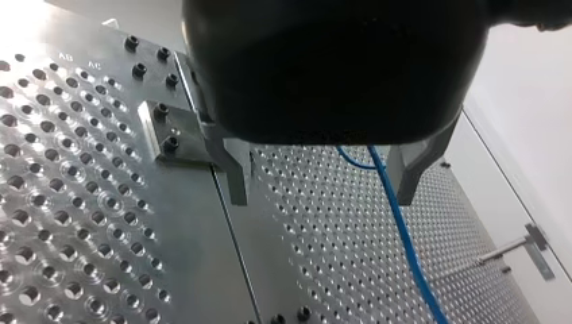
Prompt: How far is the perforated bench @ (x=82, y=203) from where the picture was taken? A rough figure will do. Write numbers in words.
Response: twenty-four centimetres

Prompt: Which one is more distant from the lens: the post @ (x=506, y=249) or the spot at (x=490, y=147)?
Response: the spot at (x=490, y=147)

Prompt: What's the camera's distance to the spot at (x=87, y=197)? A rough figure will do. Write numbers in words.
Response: twenty-four centimetres

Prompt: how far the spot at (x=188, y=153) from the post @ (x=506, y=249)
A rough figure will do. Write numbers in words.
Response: fifty-nine centimetres

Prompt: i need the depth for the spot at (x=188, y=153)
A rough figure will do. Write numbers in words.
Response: thirty-one centimetres

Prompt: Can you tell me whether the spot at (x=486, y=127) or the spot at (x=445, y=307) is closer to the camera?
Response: the spot at (x=445, y=307)

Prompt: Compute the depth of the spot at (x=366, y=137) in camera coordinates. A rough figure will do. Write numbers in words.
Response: nine centimetres

